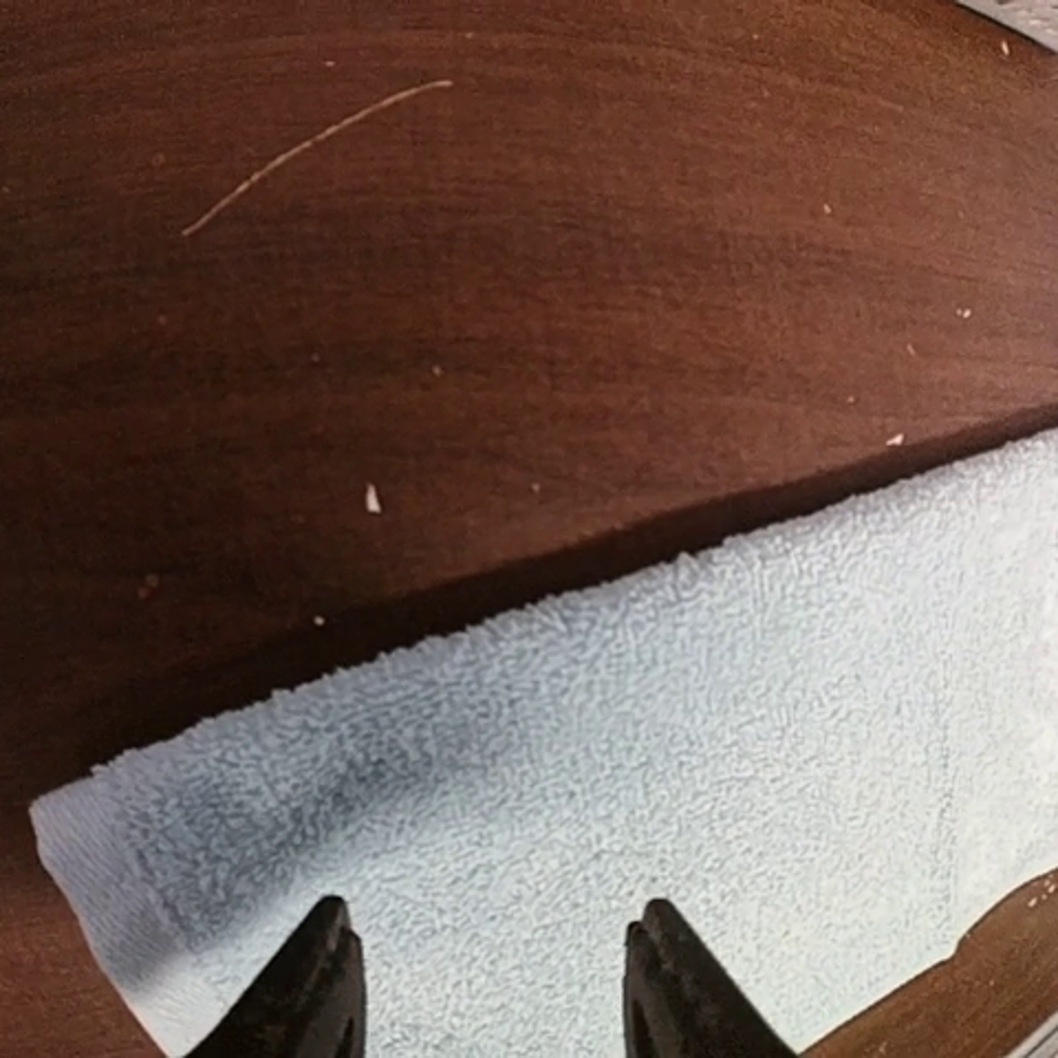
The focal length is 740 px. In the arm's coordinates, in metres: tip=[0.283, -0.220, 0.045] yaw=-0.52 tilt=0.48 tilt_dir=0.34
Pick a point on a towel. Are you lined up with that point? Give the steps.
Towel: at (823, 728)
Going straight down, the gripper lands at: (434, 840)
Offset right in the picture ≈ 0.089 m
Offset up in the picture ≈ 0.010 m
Picture right, in the arm's axes = (cos(yaw), sin(yaw)) = (cos(-0.52), sin(-0.52)) = (0.868, -0.497)
Picture up, in the arm's axes = (-sin(yaw), cos(yaw)) = (0.497, 0.868)
Move = offset right × picture right + offset up × picture up = 0.089 × (0.868, -0.497) + 0.010 × (0.497, 0.868) = (0.082, -0.036) m
New position = tip + move = (0.283, -0.220) + (0.082, -0.036) = (0.365, -0.256) m
Length of the move = √(0.082² + (-0.036)²) = 0.090 m
Lined up (within 0.02 m)? 0.090 ≥ 0.02, so no
